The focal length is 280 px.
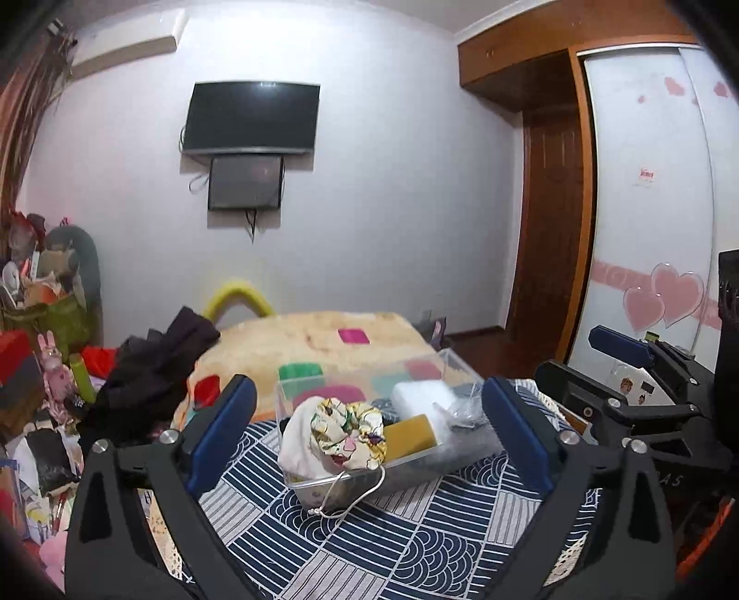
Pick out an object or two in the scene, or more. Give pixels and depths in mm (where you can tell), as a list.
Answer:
- blue patterned cloth (369, 544)
- white drawstring pouch (300, 442): 221 mm
- clear plastic bin (323, 484)

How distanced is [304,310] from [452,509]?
1507 millimetres

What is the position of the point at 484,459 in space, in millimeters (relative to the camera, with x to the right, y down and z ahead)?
(142, 199, 290)

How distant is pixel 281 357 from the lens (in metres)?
0.649

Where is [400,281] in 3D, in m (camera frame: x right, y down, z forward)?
(0.200, -0.112, 1.867)

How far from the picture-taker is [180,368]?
2.088 feet

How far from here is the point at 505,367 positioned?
1.859 m

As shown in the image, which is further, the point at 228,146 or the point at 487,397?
the point at 228,146

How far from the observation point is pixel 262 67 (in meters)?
1.134

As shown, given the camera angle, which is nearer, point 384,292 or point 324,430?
point 324,430

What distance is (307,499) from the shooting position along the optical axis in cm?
21.9

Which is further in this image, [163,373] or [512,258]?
[512,258]

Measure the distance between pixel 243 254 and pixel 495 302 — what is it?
2004 millimetres

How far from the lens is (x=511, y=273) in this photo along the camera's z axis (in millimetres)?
2229

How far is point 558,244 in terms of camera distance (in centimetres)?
175.1

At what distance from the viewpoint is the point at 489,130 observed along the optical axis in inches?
71.92

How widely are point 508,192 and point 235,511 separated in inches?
98.74

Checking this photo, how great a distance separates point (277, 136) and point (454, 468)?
1547mm
